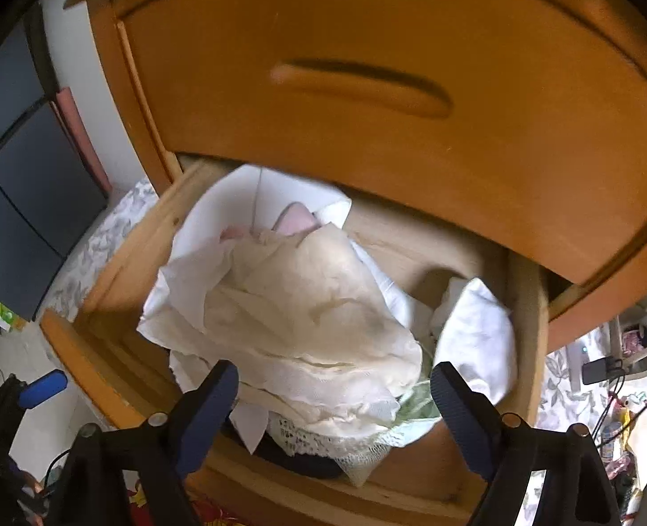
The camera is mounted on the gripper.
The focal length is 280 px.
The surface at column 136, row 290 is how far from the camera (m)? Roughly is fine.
Its depth is about 0.22 m.

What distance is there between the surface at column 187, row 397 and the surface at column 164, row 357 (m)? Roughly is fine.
~0.16 m

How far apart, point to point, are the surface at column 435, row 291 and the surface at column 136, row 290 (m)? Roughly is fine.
~0.29 m

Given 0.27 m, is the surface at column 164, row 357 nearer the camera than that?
yes

